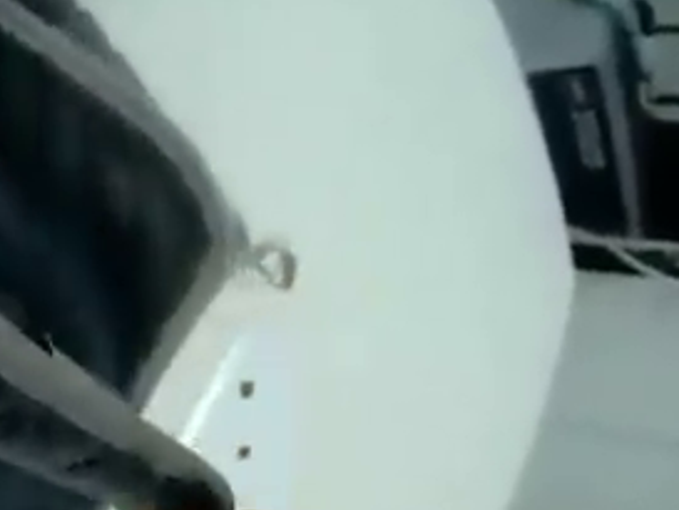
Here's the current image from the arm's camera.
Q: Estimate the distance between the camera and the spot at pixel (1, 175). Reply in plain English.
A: Maybe 0.135m.
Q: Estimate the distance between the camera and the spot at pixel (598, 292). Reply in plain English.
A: Maybe 2.570m.
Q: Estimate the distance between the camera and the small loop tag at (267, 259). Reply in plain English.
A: Maybe 0.257m.
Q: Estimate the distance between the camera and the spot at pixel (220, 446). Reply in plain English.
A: Maybe 0.238m.
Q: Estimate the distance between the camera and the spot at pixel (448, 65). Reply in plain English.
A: Maybe 0.427m.
